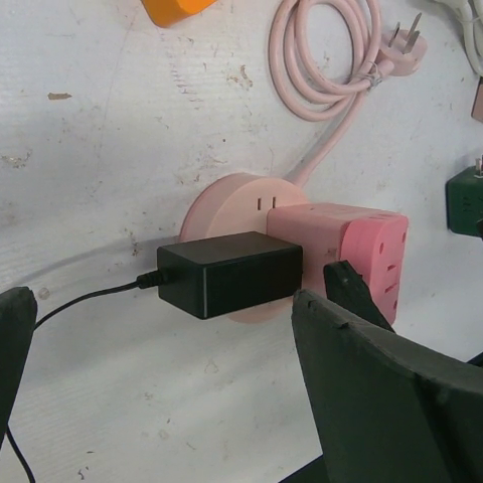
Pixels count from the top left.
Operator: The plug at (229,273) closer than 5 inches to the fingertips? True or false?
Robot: true
